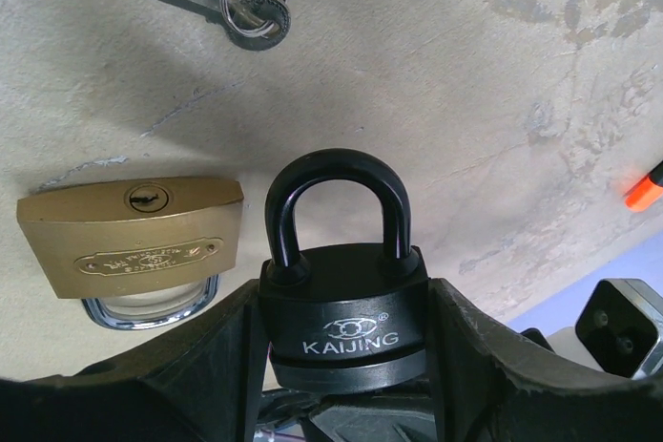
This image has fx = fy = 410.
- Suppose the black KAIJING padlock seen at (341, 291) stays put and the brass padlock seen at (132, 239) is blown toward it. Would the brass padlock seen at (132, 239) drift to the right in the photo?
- Yes.
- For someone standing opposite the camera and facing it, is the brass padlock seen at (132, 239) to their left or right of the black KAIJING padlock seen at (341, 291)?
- Right.
